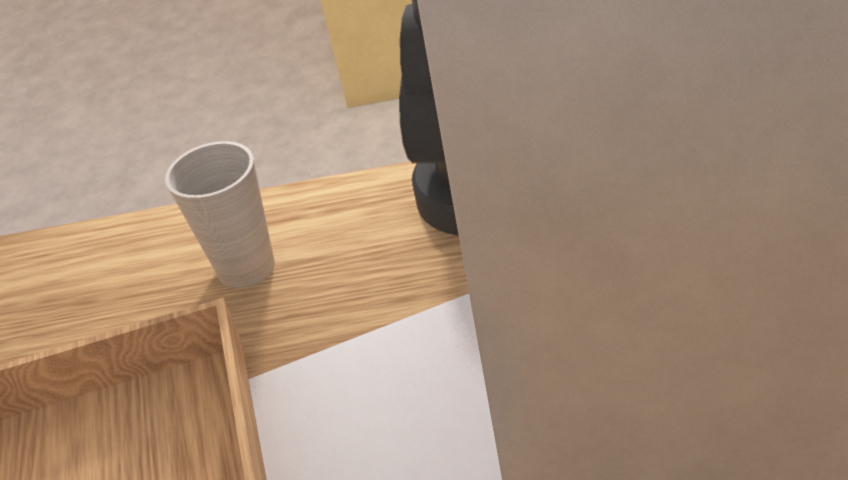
Operator: i need the depth for the cup at 225,211
(in centimetres)
Robot: About 81.5 centimetres.
Operator: Say how far the cup at 225,211 is from the spot at pixel 235,192. (in centimetres)
Robot: About 1.9 centimetres.
Operator: Report the depth value at the spot at pixel 830,234. (in centimetres)
Robot: About 45.2 centimetres.
Operator: What is the Euclidean distance between the spot at pixel 410,37 and the spot at pixel 17,133, in centimetres?
Robot: About 244.1 centimetres.
Operator: Depth reading at the spot at pixel 235,192, in centimetres?
Robot: About 80.9 centimetres.
Operator: Is distance camera to the spot at pixel 129,474 smaller than 100 centimetres? Return a boolean.
Robot: True
Operator: Depth to the spot at pixel 410,37, please. (in centimetres)
Robot: About 80.8 centimetres.
Operator: How long would a straight line from the spot at pixel 401,126 to the spot at pixel 129,474 be, in centimetres?
Robot: About 34.6 centimetres.
